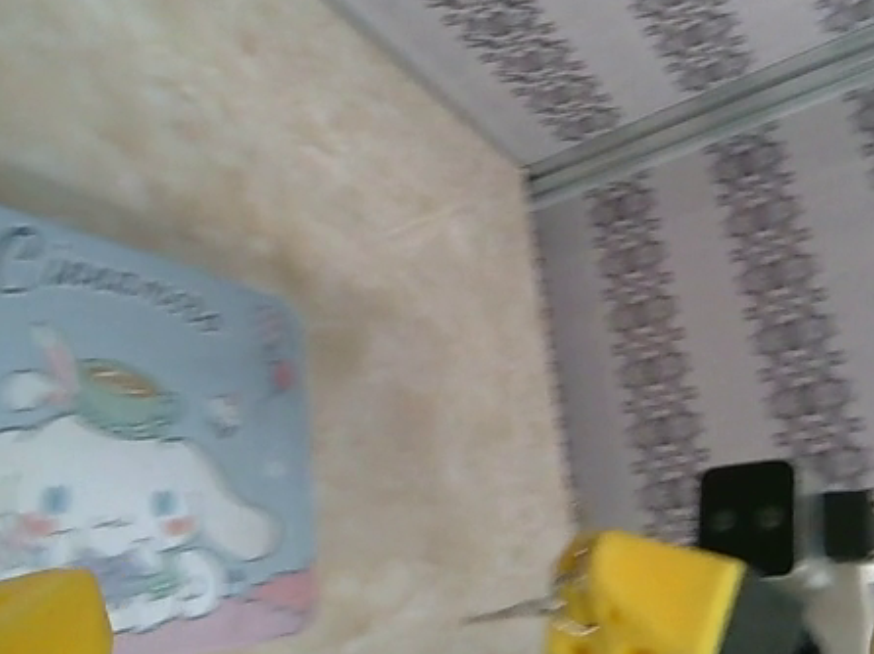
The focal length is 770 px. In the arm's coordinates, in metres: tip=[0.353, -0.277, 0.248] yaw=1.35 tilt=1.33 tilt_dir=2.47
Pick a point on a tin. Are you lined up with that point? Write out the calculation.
Tin: pixel (67, 447)
Where the gripper would land if lowered straight down: left of the image
Offset right in the image ≈ 0.028 m
Offset up in the image ≈ 0.071 m
Image right, in the arm's axes = (cos(yaw), sin(yaw)) = (cos(1.35), sin(1.35)) = (0.219, 0.976)
Image up, in the arm's axes = (-sin(yaw), cos(yaw)) = (-0.976, 0.219)
Move = offset right * image right + offset up * image up = 0.028 * (0.219, 0.976) + 0.071 * (-0.976, 0.219) = (-0.063, 0.043) m
Target = tip + move = (0.353, -0.277) + (-0.063, 0.043) = (0.290, -0.234) m
Length of the move = sqrt((-0.063)^2 + 0.043^2) = 0.076 m
Lined up (within 0.02 m)? 0.076 >= 0.02, so no
